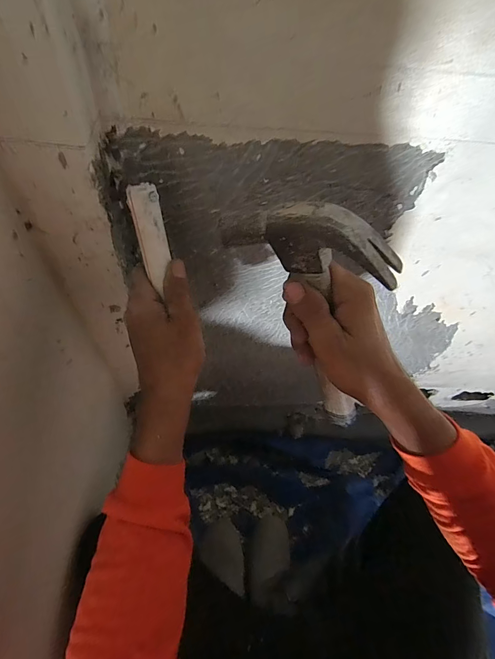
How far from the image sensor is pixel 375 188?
14.48 inches

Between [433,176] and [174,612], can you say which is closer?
[174,612]

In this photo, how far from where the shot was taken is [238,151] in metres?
0.330

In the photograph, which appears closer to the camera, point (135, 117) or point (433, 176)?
point (135, 117)

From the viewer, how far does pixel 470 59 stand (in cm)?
27.2

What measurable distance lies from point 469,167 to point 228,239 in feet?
0.877

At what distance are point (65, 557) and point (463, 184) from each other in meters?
0.636

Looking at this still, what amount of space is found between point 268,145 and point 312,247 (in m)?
0.149

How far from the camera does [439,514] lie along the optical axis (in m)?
0.338

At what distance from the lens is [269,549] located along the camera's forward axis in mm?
883

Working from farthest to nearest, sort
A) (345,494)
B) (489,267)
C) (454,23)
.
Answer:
(345,494) → (489,267) → (454,23)

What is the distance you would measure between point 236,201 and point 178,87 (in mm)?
120

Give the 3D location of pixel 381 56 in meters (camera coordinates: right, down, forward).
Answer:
(0.105, -0.215, 0.273)

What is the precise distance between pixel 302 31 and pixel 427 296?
0.388 metres

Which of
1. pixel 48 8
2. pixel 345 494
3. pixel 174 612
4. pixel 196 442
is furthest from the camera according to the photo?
pixel 196 442

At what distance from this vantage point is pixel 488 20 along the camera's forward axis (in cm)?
25.3

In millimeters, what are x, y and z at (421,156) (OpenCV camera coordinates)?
(169, -169, 340)

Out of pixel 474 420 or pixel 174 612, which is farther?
pixel 474 420

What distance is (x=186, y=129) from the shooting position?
1.020ft

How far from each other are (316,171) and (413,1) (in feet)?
0.451

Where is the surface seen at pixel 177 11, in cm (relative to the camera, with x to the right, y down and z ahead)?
(-4.9, -22.4, 24.3)

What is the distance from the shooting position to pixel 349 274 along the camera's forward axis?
0.865ft

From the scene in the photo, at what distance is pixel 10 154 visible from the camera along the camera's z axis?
0.277m
